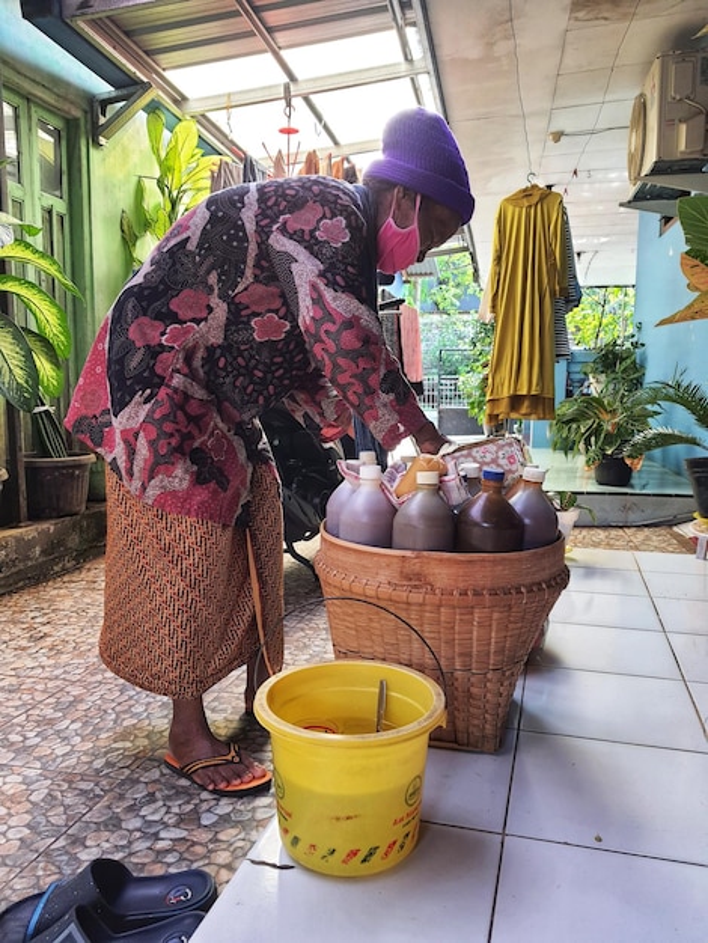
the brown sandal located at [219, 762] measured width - 0.11m.
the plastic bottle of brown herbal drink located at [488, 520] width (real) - 0.15m.
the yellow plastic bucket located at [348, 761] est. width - 0.23m.
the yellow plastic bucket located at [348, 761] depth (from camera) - 1.46m.
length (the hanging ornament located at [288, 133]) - 0.41m.
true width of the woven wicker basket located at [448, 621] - 0.41m.
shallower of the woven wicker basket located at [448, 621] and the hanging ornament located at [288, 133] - The woven wicker basket.
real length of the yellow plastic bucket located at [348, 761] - 0.33m.
